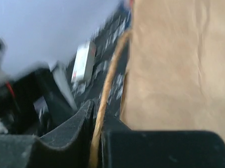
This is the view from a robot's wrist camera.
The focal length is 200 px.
sensor-to-spot at column 51, row 46 distance:
69.5 centimetres
depth to the spot at column 26, row 33:
63.5 centimetres
depth at the spot at column 51, row 137:
7.6 centimetres
direct distance the spot at column 108, row 70–the spot at column 19, row 56:
33.7 centimetres
distance from camera to the spot at column 19, row 56:
67.5 centimetres
estimated 3D distance, the spot at column 51, row 46 to the spot at column 88, row 54:
16.8 centimetres
the spot at column 53, row 61 observed depth:
73.9 centimetres
the spot at column 108, row 70 observed depth:
56.6 centimetres
